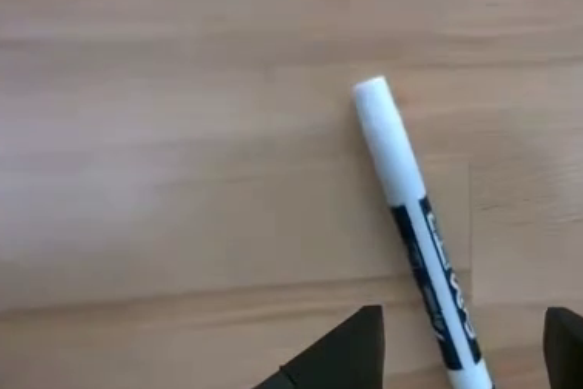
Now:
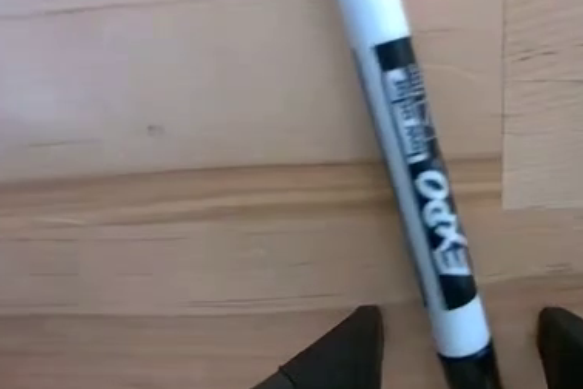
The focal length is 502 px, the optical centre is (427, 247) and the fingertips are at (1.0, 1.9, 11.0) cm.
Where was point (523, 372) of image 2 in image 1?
out of view
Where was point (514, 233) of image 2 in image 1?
[484, 319]
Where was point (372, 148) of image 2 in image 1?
[397, 267]
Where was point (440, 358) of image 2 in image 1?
out of view
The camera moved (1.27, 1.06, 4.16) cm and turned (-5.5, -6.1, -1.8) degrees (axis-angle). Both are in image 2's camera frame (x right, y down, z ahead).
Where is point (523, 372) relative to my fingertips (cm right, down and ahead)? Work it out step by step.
Same point in image 1: out of view, so can't triangulate
Depth by eye ≈ 11.0 cm
Right of the camera = (x - centre x) * depth / focal length = (523 - 427) * 11.0 / 502 = 2.1 cm
Down from the camera = (y - centre y) * depth / focal length = (372 - 247) * 11.0 / 502 = 2.7 cm
Offset = (right, down, depth) - fingertips = (2.1, 2.7, 11.0) - (1.0, 1.9, 11.0) = (1.1, 0.8, 0.0) cm
Between the fingers? yes
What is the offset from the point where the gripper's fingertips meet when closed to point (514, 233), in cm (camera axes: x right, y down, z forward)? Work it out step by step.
Same point in image 1: (484, 319)
Lens distortion: small
Without the rotation = (484, 319) rotated by (5.5, 6.1, 1.8) degrees = (537, 274)
Shift in y = 274 - 233 = 41 px
Pixels from centre = 274 - 247 = 27 px
Depth = (focal length * move down - pixels from centre * move ahead) / shift = (502 * 1.06 - 27 * 4.16) / 41 = (532.12 - 112.32) / 41 = 419.8 / 41 = 10.2 cm
Right of the camera = (x - centre x) * depth / focal length = (514 - 427) * 10.2 / 502 = 1.8 cm
Down from the camera = (y - centre y) * depth / focal length = (233 - 247) * 10.2 / 502 = -0.3 cm
Offset = (right, down, depth) - fingertips = (1.8, -0.3, 10.2) - (1.0, 1.9, 11.0) = (0.8, -2.2, -0.8) cm
Between the fingers? no
